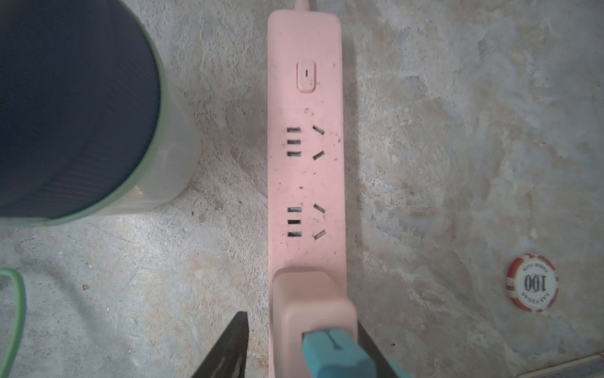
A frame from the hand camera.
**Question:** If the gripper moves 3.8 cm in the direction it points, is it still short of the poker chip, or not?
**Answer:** yes

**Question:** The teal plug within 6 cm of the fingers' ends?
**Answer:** yes

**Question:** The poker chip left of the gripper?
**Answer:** no

